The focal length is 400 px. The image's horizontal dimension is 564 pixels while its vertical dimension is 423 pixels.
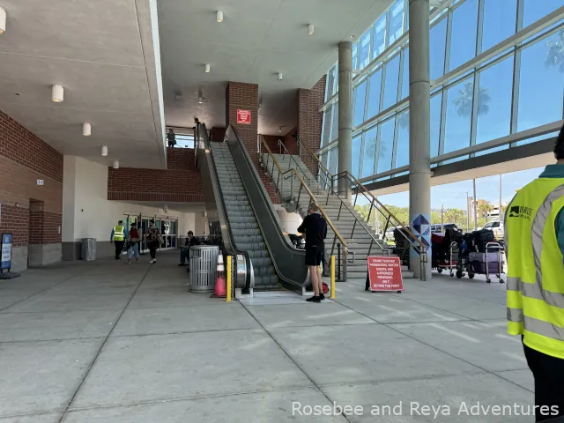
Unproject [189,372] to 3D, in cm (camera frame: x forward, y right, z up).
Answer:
(364, -83, -145)

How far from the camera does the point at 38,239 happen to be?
14.1 m

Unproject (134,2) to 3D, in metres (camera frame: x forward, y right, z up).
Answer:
(5.69, -2.08, 2.95)

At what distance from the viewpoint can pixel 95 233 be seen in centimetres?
1830

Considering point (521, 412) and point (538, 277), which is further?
point (521, 412)

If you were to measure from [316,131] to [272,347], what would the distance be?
58.9 ft

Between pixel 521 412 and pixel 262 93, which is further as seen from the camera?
pixel 262 93

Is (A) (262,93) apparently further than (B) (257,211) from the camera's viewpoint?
Yes

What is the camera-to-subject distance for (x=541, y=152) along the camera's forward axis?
32.4 feet

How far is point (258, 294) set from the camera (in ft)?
26.4

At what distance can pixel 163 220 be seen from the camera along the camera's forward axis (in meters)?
28.8

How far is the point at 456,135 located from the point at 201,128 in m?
10.9

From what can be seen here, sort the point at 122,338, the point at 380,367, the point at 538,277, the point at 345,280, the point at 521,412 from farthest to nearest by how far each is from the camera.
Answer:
the point at 345,280, the point at 122,338, the point at 380,367, the point at 521,412, the point at 538,277

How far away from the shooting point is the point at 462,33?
46.4 feet

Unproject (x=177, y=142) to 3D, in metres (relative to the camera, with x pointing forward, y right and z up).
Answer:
(21.39, -5.53, 3.66)

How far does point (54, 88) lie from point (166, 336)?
6.72 m

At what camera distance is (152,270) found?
41.9ft

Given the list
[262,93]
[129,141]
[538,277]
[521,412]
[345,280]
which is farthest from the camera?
[262,93]

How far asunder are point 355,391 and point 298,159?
55.4ft

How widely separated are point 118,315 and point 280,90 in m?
17.1

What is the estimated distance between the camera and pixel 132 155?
16453 millimetres

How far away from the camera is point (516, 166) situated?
37.9 feet

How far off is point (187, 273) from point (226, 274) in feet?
13.2
